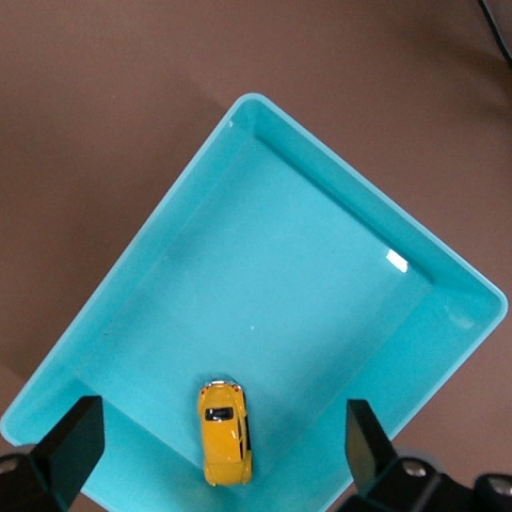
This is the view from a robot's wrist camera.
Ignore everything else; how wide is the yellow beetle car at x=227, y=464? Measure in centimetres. 4.3 cm
